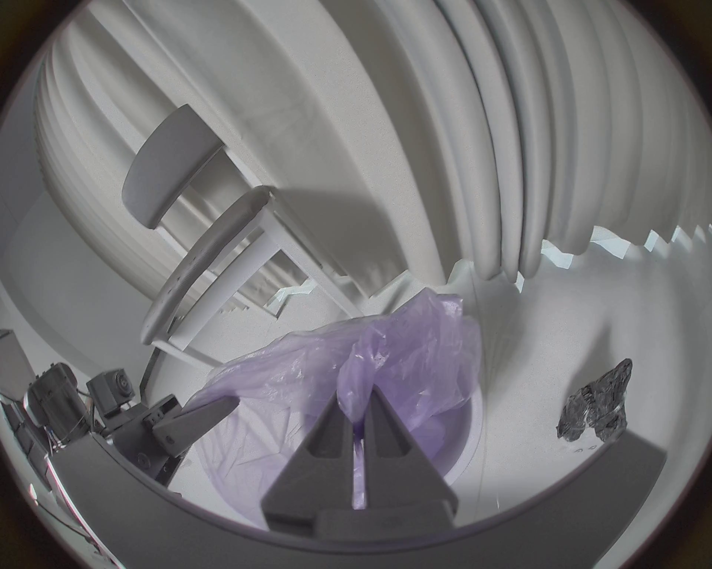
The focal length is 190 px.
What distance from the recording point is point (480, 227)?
1.053 ft

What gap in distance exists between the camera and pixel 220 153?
0.43 m

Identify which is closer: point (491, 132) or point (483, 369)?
point (491, 132)

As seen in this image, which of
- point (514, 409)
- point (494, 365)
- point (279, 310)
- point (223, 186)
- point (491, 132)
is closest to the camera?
point (491, 132)

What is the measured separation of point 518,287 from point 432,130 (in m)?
0.40

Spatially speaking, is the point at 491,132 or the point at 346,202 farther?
the point at 346,202

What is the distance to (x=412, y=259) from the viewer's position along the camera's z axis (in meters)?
0.47

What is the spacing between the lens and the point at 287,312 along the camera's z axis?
2.631 feet

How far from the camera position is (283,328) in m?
0.75

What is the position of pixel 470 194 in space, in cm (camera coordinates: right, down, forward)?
(20.0, -15.8, 28.4)

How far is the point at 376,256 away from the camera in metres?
0.51

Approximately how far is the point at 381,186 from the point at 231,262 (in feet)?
1.00

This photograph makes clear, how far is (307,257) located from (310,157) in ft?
0.63

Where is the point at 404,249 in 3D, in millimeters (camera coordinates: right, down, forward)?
(123, -90, 476)

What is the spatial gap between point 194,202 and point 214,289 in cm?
50.5

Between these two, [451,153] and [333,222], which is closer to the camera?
[451,153]

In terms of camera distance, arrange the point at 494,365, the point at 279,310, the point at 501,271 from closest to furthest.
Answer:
the point at 494,365 < the point at 501,271 < the point at 279,310

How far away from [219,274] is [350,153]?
327mm

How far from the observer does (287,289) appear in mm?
868

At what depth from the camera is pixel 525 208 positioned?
24.4cm

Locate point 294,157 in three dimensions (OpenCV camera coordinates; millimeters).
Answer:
(-113, -236, 305)

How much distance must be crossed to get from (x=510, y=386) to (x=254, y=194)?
565mm

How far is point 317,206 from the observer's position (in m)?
0.38
